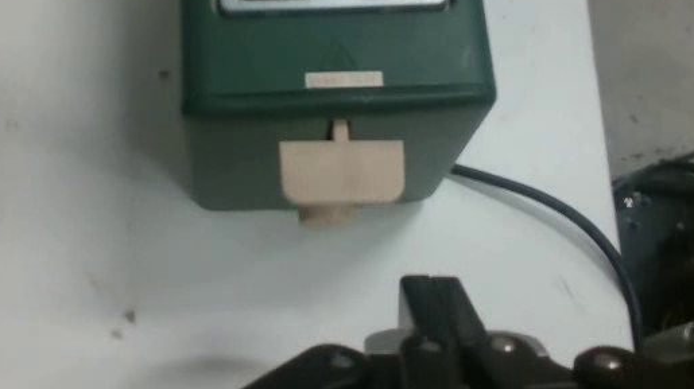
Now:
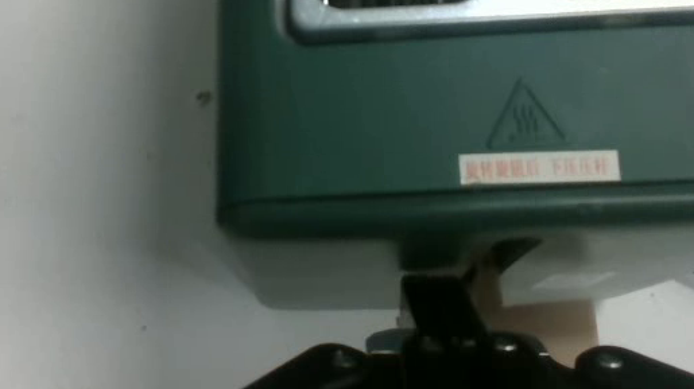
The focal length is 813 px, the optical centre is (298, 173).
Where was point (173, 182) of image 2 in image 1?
[143, 132]
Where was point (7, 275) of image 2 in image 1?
[30, 198]
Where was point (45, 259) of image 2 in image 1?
[56, 186]
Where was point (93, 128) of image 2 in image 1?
[85, 98]
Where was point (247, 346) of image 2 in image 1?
[199, 237]
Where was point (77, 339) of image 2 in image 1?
[83, 238]
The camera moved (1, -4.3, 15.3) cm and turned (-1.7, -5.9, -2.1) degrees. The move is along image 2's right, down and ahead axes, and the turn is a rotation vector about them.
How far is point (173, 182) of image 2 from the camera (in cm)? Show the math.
Match in image 1: (143, 132)
Lens distortion: small
Corrected for the turn = (143, 132) rotated by (1.7, 5.9, 2.1) degrees = (230, 104)
Parallax in y = 104 - 182 = -78 px
Pixels from centre = 104 - 173 = -69 px
Depth = (focal length * move down - pixels from centre * move ahead) / parallax = (813 * (-4.3) - (-69) * 15.3) / (-78) = (-3495.9 - (-1055.7)) / (-78) = -2440.2 / (-78) = 31.3 cm
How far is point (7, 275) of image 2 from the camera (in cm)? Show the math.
Match in image 1: (30, 198)
Lens distortion: small
Corrected for the turn = (30, 198) rotated by (1.7, 5.9, 2.1) degrees = (120, 165)
Parallax in x = 120 - 7 = 113 px
Pixels from centre = 120 - 298 = -178 px
Depth = (focal length * move right - pixels from centre * move ahead) / parallax = (813 * 1 - (-178) * 15.3) / 113 = (813 - (-2723.4)) / 113 = 3536.4 / 113 = 31.3 cm
